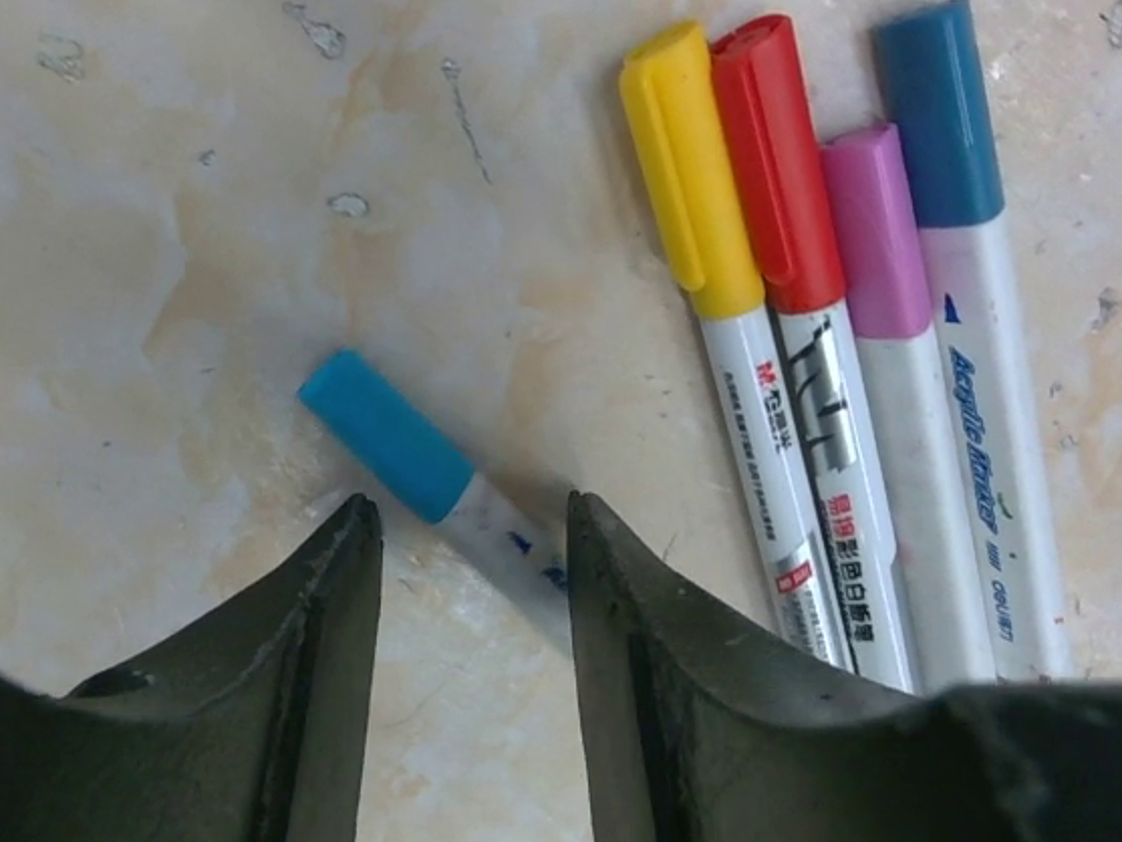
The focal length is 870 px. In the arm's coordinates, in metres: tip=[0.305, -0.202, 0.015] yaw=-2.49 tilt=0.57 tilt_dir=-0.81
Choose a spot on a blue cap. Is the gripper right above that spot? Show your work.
Blue cap: at (925, 45)
Where the gripper would land: (474, 510)
Error right in the image ~ 0.062 m
Error up in the image ~ 0.075 m
Image right, in the arm's axes = (cos(yaw), sin(yaw)) = (cos(-2.49), sin(-2.49)) = (-0.795, -0.606)
Image up, in the arm's axes = (-sin(yaw), cos(yaw)) = (0.606, -0.795)
Move = error right * image right + error up * image up = 0.062 * (-0.795, -0.606) + 0.075 * (0.606, -0.795) = (-0.004, -0.097) m
Target = tip + move = (0.305, -0.202) + (-0.004, -0.097) = (0.301, -0.299) m
Distance to move = sqrt((-0.004)**2 + (-0.097)**2) = 0.097 m
Lined up (within 0.02 m)? 0.097 >= 0.02, so no
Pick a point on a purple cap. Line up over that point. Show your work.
Purple cap: at (859, 160)
Where the gripper would land: (474, 510)
Error right in the image ~ 0.055 m
Error up in the image ~ 0.060 m
Image right, in the arm's axes = (cos(yaw), sin(yaw)) = (cos(-2.49), sin(-2.49)) = (-0.795, -0.606)
Image up, in the arm's axes = (-sin(yaw), cos(yaw)) = (0.606, -0.795)
Move = error right * image right + error up * image up = 0.055 * (-0.795, -0.606) + 0.060 * (0.606, -0.795) = (-0.007, -0.081) m
Target = tip + move = (0.305, -0.202) + (-0.007, -0.081) = (0.298, -0.283) m
Distance to move = sqrt((-0.007)**2 + (-0.081)**2) = 0.081 m
Lined up to begin with (within 0.02 m)? 0.081 >= 0.02, so no
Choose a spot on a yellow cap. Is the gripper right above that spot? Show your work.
Yellow cap: at (663, 79)
Where the gripper would land: (474, 510)
Error right in the image ~ 0.027 m
Error up in the image ~ 0.070 m
Image right, in the arm's axes = (cos(yaw), sin(yaw)) = (cos(-2.49), sin(-2.49)) = (-0.795, -0.606)
Image up, in the arm's axes = (-sin(yaw), cos(yaw)) = (0.606, -0.795)
Move = error right * image right + error up * image up = 0.027 * (-0.795, -0.606) + 0.070 * (0.606, -0.795) = (0.021, -0.072) m
Target = tip + move = (0.305, -0.202) + (0.021, -0.072) = (0.326, -0.274) m
Distance to move = sqrt(0.021**2 + (-0.072)**2) = 0.075 m
Lined up (within 0.02 m)? 0.075 >= 0.02, so no
